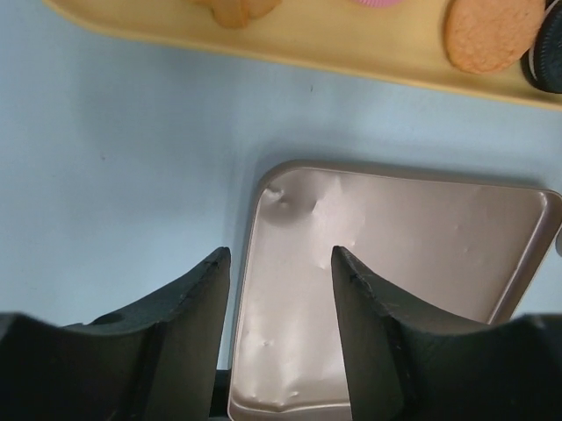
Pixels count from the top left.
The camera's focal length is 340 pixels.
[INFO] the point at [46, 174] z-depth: 146 mm.
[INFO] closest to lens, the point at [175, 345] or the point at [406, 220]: The point at [175, 345].
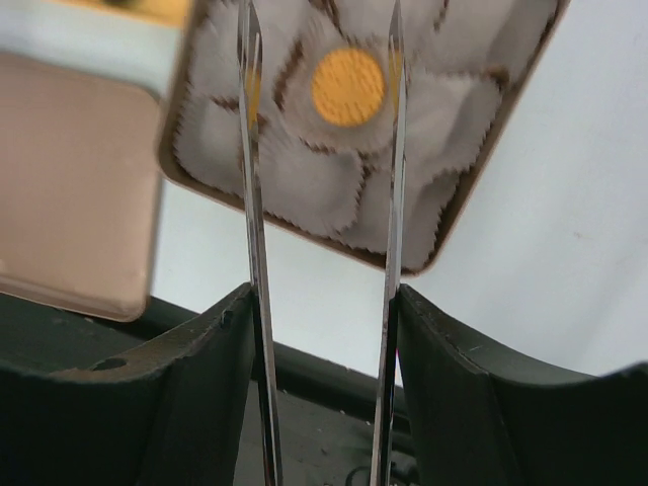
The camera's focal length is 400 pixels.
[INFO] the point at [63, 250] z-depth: 322 mm.
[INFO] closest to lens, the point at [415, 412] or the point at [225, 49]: The point at [415, 412].
